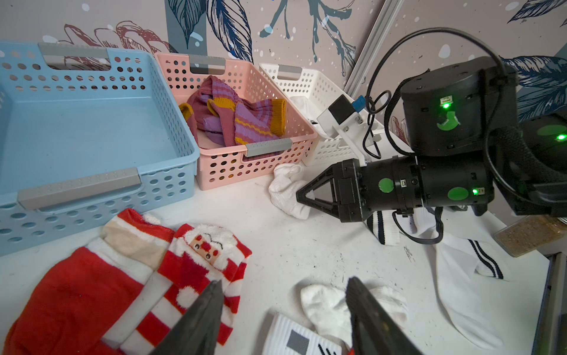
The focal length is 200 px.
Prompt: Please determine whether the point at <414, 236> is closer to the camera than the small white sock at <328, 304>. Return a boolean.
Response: False

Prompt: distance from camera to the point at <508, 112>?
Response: 15.1 centimetres

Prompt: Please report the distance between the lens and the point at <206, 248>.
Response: 21.5 centimetres

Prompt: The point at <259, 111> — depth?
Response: 46.1 centimetres

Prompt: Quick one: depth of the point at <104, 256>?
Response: 20.6 centimetres

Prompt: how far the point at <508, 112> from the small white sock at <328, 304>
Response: 23.0 centimetres

